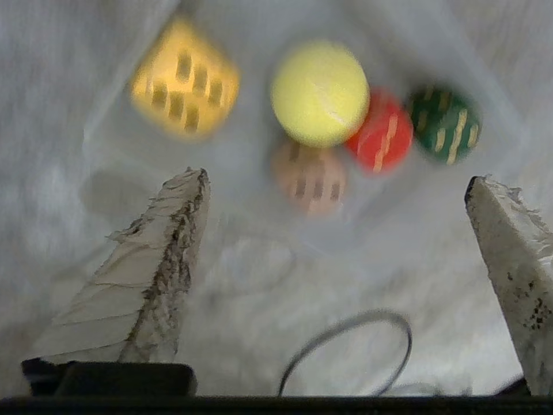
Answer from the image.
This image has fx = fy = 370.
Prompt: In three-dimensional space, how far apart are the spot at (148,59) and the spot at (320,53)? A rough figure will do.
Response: 113 millimetres

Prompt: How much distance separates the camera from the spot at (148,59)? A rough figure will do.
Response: 238 millimetres

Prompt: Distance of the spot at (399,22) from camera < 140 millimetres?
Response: no

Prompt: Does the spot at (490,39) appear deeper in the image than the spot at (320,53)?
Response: yes

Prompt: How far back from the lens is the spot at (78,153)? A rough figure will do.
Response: 279 millimetres

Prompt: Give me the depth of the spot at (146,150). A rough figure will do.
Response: 290 millimetres

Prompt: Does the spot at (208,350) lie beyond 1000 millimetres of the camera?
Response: no

